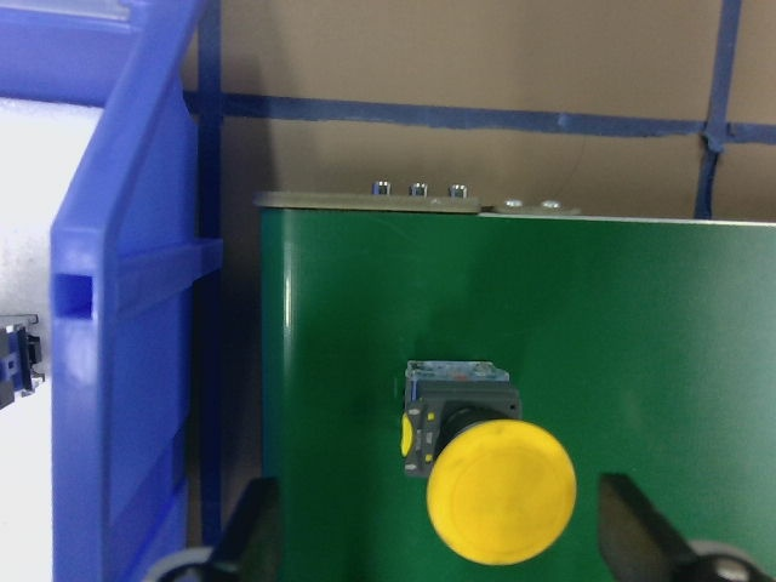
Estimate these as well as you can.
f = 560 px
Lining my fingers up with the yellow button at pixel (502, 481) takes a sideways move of 18 millimetres to the right.
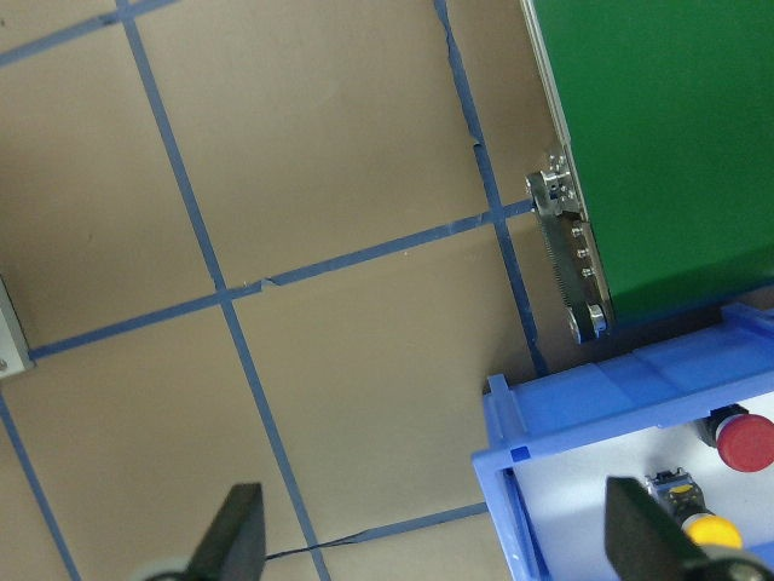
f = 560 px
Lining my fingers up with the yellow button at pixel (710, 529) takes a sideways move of 200 millimetres to the right.
